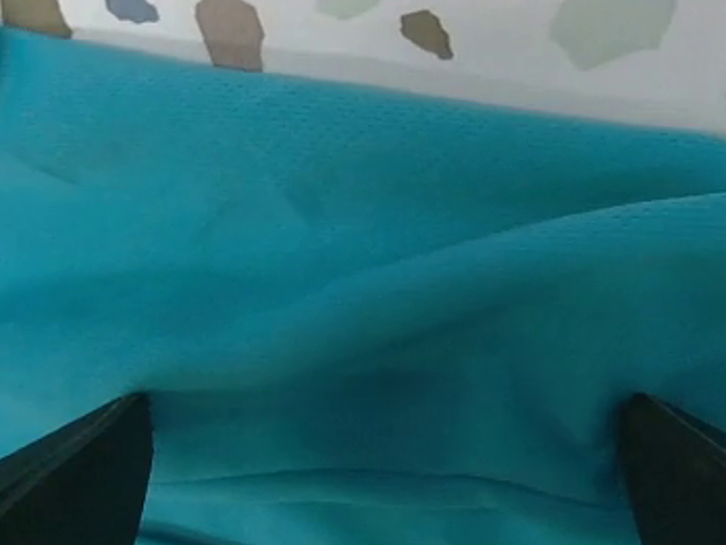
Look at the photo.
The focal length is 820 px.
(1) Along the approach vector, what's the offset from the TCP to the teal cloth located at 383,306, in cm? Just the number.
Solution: 1.2
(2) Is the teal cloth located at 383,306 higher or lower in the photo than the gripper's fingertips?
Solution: higher
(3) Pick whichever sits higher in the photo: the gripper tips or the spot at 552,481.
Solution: the gripper tips
